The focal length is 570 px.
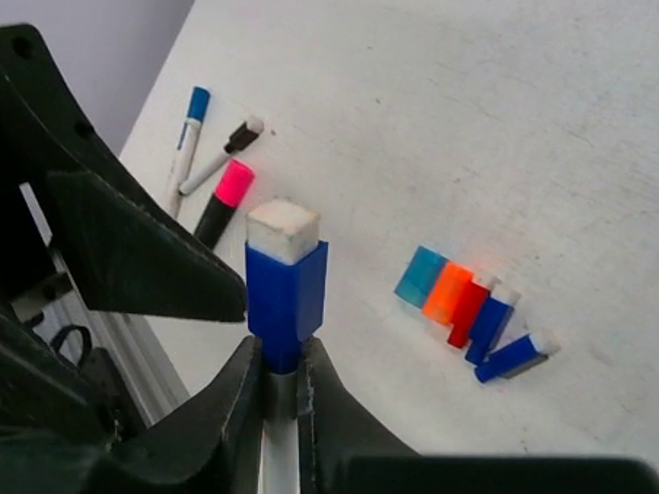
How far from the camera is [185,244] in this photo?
17.3cm

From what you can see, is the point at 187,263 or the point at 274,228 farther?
the point at 187,263

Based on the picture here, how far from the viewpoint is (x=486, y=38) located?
0.345 m

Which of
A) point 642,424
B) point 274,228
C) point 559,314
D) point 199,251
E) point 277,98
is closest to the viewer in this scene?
point 274,228

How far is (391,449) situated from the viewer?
3.03 inches

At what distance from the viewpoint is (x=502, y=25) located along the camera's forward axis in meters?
0.340

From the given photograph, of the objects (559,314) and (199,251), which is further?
(559,314)

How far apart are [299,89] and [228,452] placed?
1.337 ft

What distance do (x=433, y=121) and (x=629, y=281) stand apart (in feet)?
0.501

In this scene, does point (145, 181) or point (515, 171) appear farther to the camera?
point (145, 181)

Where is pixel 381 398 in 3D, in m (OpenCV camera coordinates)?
(0.029, 0.087, 0.322)

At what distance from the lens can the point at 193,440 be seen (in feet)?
0.262

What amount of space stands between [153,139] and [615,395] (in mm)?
513

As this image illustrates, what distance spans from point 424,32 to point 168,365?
32.8cm

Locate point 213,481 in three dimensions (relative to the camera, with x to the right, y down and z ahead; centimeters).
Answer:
(-1.5, 2.9, 6.9)

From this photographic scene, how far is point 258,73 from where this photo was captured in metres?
0.504

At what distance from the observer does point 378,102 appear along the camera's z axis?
0.393 meters

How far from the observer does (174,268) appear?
17.8 centimetres

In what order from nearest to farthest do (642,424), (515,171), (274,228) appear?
(274,228), (642,424), (515,171)

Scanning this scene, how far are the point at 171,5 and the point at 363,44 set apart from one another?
34.9 cm

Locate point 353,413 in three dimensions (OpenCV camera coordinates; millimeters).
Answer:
(4, 28, 94)

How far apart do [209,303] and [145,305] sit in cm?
2.8

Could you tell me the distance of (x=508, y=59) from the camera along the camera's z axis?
0.331 metres
